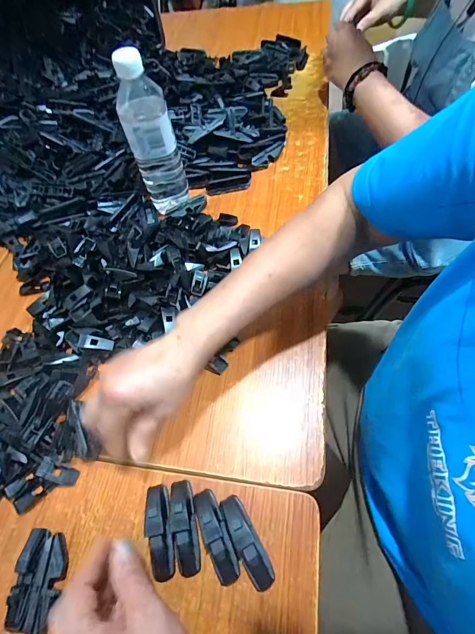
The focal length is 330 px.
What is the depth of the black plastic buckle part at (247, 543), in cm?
29.6
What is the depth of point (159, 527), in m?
0.295
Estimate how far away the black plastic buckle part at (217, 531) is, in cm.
30.1
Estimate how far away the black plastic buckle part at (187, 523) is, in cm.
30.5
